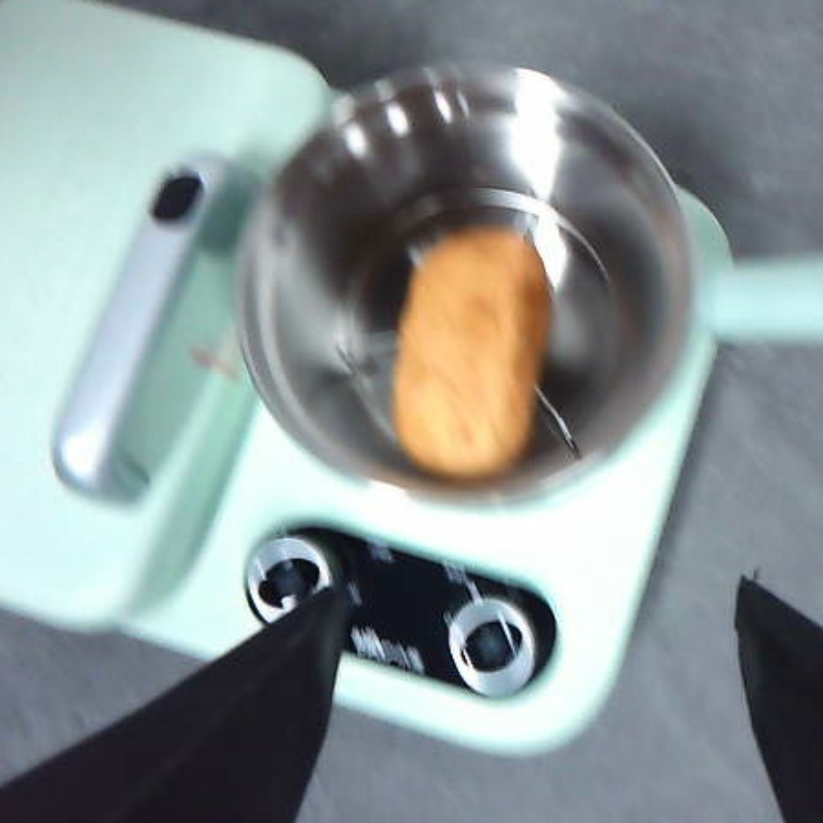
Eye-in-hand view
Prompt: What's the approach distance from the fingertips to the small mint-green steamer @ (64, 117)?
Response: The approach-axis offset between the TCP and the small mint-green steamer @ (64, 117) is 260 millimetres.

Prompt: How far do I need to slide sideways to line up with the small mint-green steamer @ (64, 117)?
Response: In the left-right direction, the small mint-green steamer @ (64, 117) is displaced from the claw by 195 millimetres to the left.

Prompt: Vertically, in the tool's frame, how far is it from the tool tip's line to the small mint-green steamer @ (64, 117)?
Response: For the arm to point straight at the small mint-green steamer @ (64, 117), its up/down shift in the gripper's own frame is 63 millimetres up.

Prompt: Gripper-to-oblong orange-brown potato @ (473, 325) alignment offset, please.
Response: To face the oblong orange-brown potato @ (473, 325) head-on, the hand should translate 21 millimetres to the left and 1 millimetre up.

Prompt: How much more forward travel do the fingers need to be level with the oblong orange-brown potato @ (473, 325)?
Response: The forward offset of the oblong orange-brown potato @ (473, 325) from the gripper's fingertips along the gripper's axis is 161 millimetres.

